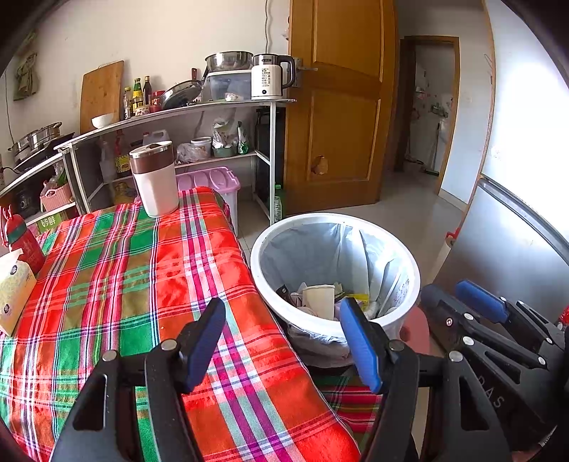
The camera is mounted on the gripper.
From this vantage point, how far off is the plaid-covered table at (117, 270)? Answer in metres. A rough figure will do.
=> Roughly 0.25 metres.
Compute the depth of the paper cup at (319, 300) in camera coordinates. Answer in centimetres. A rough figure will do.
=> Depth: 30 centimetres.
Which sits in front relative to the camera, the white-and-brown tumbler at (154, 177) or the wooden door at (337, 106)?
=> It looks like the white-and-brown tumbler is nearer.
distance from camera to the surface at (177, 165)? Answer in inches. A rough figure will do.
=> Roughly 43 inches from the viewpoint.
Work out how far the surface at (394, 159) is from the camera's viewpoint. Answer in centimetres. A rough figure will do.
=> The camera is 241 centimetres from the surface at (394, 159).
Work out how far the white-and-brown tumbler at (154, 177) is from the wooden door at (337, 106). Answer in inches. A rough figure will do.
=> It's about 45 inches.
